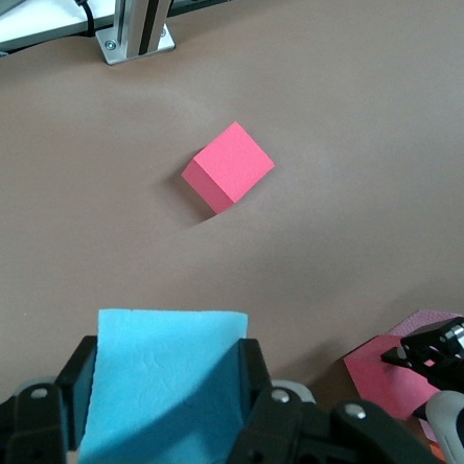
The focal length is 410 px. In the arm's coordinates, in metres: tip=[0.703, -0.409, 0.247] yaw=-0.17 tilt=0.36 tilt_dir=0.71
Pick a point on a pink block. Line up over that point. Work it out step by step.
Pink block: at (232, 163)
Where the gripper would land: (170, 370)
Error right in the picture ≈ 0.094 m
Error up in the picture ≈ 0.155 m
Picture right, in the arm's axes = (cos(yaw), sin(yaw)) = (cos(-0.17), sin(-0.17)) = (0.986, -0.169)
Picture up, in the arm's axes = (-sin(yaw), cos(yaw)) = (0.169, 0.986)
Move = error right * picture right + error up * picture up = 0.094 * (0.986, -0.169) + 0.155 * (0.169, 0.986) = (0.119, 0.137) m
New position = tip + move = (0.703, -0.409) + (0.119, 0.137) = (0.822, -0.272) m
Distance to move = sqrt(0.119^2 + 0.137^2) = 0.181 m
Lined up before moving (within 0.02 m)? 0.181 >= 0.02, so no
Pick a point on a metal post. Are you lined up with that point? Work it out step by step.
Metal post: at (137, 35)
Where the gripper would land: (170, 370)
Error right in the picture ≈ 0.001 m
Error up in the picture ≈ 0.286 m
Picture right, in the arm's axes = (cos(yaw), sin(yaw)) = (cos(-0.17), sin(-0.17)) = (0.986, -0.169)
Picture up, in the arm's axes = (-sin(yaw), cos(yaw)) = (0.169, 0.986)
Move = error right * picture right + error up * picture up = 0.001 * (0.986, -0.169) + 0.286 * (0.169, 0.986) = (0.049, 0.282) m
New position = tip + move = (0.703, -0.409) + (0.049, 0.282) = (0.752, -0.127) m
Distance to move = sqrt(0.049^2 + 0.282^2) = 0.286 m
Lined up (within 0.02 m)? 0.286 >= 0.02, so no
